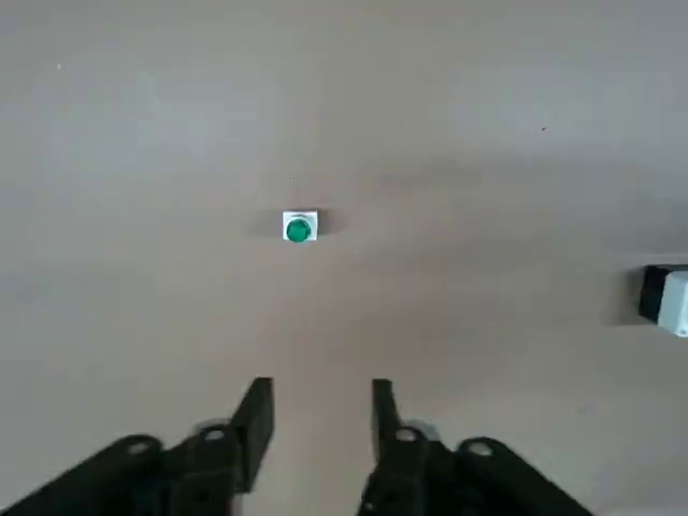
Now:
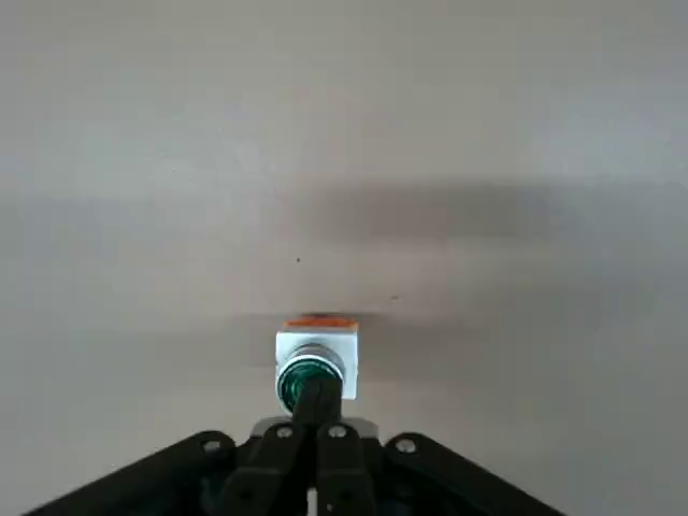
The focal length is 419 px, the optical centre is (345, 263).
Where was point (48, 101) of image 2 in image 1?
[173, 113]
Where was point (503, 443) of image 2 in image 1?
[389, 269]
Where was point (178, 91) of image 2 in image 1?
[232, 107]
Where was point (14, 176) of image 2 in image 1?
[157, 148]
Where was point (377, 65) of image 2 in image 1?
[322, 93]
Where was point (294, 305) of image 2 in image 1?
[288, 205]
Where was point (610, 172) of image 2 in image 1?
[429, 139]
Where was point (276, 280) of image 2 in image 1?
[280, 193]
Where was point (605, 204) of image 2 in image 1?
[428, 154]
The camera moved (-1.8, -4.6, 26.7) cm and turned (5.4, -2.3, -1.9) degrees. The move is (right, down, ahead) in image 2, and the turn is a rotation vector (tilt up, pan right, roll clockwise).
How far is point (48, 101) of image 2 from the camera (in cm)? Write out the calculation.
In image 1: (173, 113)
Lens distortion: small
Corrected for the turn = (173, 113) rotated by (-5.4, 2.3, 1.9) degrees = (201, 153)
Disparity in x = 201 - 48 = 153 px
Pixels from centre = 201 - 345 = -144 px
Depth = (focal length · move right - pixels from centre · move ahead) / disparity = (419 · (-1.8) - (-144) · 26.7) / 153 = (-754.2 - (-3844.8)) / 153 = 3090.6 / 153 = 20.2 cm
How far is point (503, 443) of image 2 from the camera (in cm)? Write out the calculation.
In image 1: (389, 269)
Lens distortion: small
Corrected for the turn = (389, 269) rotated by (-5.4, 2.3, 1.9) degrees = (406, 311)
Disparity in y = 311 - 443 = -132 px
Pixels from centre = 311 - 263 = 48 px
Depth = (focal length · move down - pixels from centre · move ahead) / disparity = (419 · (-4.6) - 48 · 26.7) / (-132) = (-1927.4 - 1281.6) / (-132) = -3209 / (-132) = 24.3 cm
